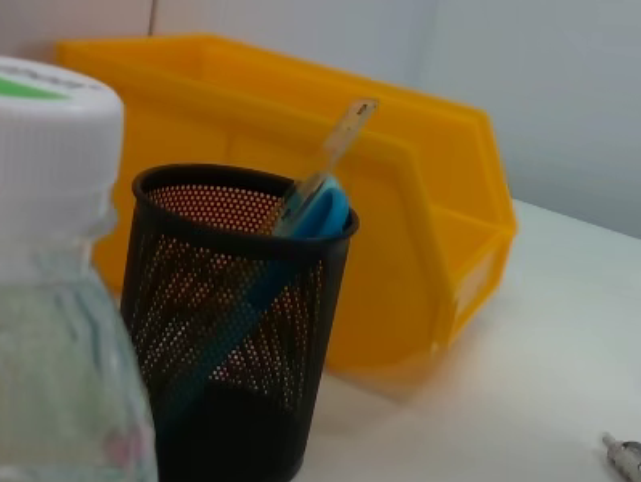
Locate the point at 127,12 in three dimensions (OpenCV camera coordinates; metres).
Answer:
(-0.105, -0.125, 0.549)

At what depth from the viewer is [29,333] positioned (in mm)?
139

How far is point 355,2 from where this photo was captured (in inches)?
30.54

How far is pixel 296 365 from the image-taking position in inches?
13.90

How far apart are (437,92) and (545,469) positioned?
0.568 meters

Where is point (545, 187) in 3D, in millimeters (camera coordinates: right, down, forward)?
(214, -52, 922)

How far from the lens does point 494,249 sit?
1.704 feet

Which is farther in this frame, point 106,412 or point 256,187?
point 256,187

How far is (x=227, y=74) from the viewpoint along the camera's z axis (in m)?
0.601

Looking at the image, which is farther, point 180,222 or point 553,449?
point 553,449

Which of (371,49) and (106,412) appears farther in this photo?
(371,49)

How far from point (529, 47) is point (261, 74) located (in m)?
0.391

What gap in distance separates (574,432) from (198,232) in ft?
0.775

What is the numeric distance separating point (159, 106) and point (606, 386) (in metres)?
0.277

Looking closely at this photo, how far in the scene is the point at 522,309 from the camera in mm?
613

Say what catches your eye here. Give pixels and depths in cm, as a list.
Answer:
- ruler (344, 137): 38.0 cm

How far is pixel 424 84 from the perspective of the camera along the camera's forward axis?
0.941 metres

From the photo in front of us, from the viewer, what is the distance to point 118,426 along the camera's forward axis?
0.152 m
